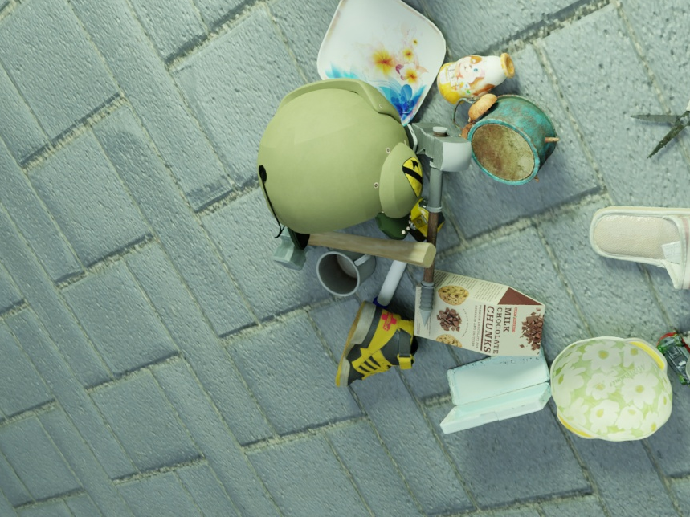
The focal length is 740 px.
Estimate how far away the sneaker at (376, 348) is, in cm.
132.1
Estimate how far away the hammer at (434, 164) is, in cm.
113.4
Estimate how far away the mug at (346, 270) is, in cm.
127.2
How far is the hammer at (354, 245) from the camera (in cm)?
118.1
